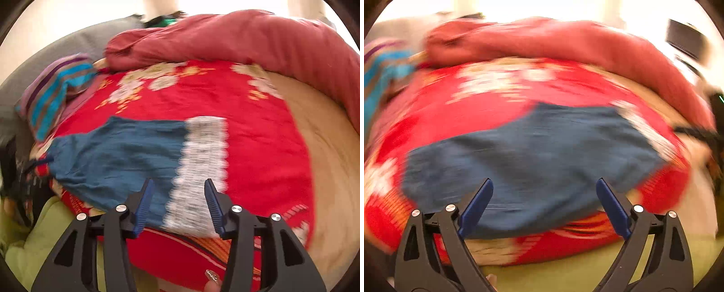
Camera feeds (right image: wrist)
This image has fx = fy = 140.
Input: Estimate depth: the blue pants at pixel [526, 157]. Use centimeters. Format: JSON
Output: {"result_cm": 19.8}
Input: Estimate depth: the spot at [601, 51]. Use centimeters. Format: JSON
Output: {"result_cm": 58.6}
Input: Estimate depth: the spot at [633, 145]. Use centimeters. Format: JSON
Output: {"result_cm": 24.6}
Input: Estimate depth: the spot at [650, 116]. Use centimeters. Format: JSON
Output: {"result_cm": 34.6}
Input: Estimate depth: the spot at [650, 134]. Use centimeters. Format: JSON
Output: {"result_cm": 27.4}
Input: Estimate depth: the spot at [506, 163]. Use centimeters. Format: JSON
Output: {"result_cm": 19.1}
